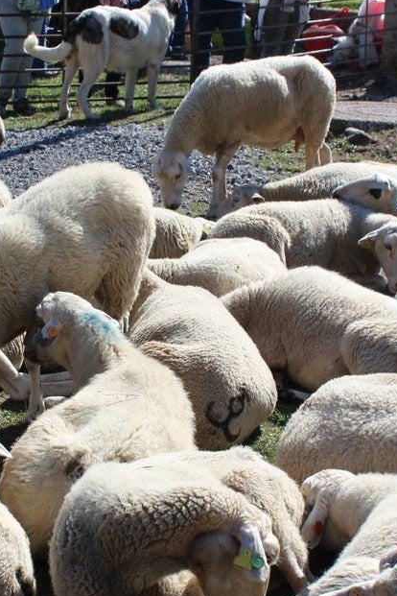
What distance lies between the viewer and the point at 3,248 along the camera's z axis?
606 cm

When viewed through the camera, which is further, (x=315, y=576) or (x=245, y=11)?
(x=245, y=11)

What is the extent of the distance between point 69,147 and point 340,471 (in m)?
6.89

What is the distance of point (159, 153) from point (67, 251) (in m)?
4.32

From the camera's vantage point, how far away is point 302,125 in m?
10.6

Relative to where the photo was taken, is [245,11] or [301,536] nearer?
[301,536]

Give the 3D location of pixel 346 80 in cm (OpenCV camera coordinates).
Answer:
(154, -226, 1472)

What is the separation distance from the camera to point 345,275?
7.82 meters

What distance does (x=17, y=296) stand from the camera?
6054 mm

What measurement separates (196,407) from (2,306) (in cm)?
110

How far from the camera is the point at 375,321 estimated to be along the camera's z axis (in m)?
6.05

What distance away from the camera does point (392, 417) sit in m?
4.95

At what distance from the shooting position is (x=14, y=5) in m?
13.2

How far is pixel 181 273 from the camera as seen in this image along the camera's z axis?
6944 millimetres

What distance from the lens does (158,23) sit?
13.2 meters

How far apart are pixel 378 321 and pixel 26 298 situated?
5.02 ft

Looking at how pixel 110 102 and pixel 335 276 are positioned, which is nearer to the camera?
pixel 335 276

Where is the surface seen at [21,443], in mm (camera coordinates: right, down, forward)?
(-614, 506, 4795)

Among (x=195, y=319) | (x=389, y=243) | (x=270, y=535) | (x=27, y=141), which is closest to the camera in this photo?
(x=270, y=535)

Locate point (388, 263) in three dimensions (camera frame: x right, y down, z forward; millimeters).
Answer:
(1007, -181, 7458)

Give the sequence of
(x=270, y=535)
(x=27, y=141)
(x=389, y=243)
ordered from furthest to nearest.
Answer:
(x=27, y=141) → (x=389, y=243) → (x=270, y=535)

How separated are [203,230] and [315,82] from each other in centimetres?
290

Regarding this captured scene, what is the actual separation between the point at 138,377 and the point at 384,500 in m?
1.19
